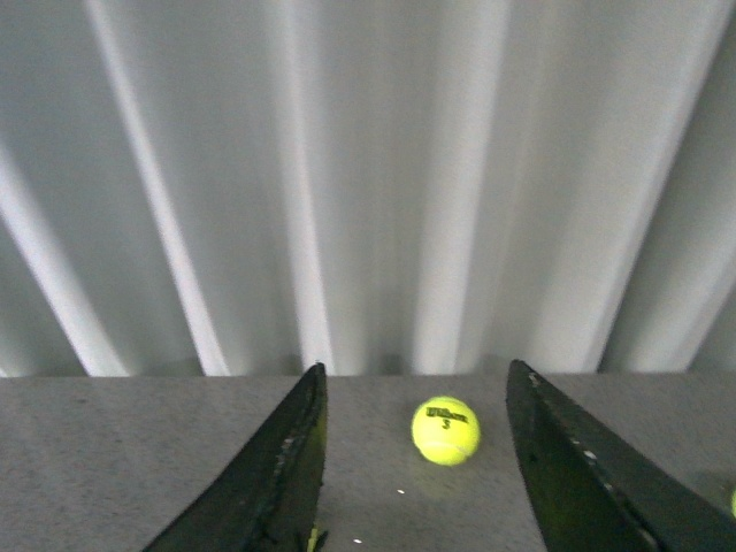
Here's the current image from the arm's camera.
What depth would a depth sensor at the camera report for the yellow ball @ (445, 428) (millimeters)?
470
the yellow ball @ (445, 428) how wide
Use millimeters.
72
